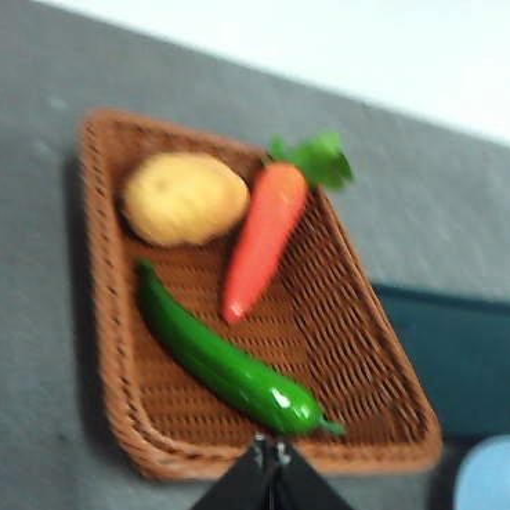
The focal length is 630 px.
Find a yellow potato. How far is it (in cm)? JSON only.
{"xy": [185, 198], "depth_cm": 42.0}
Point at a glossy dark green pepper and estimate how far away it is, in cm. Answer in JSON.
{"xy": [223, 362], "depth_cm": 36.4}
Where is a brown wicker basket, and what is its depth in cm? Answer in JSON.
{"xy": [120, 375], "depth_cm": 29.7}
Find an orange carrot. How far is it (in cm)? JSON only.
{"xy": [261, 239], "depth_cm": 44.2}
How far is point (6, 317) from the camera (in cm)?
36.8
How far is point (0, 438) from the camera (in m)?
0.318
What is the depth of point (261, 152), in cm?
49.9
